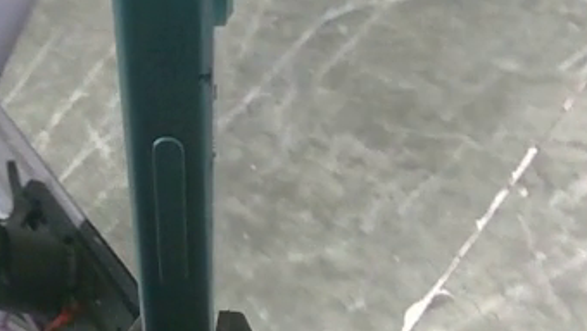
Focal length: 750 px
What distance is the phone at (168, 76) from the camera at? Around 7.0 cm.
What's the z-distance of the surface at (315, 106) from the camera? Around 45.2 cm.
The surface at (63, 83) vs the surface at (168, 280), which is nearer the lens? The surface at (168, 280).
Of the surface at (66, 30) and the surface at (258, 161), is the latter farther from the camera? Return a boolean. False
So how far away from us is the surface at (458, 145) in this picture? Around 38.7 cm.
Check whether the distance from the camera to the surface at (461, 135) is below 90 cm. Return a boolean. True
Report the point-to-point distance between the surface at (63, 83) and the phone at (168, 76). Around 60.2 cm.
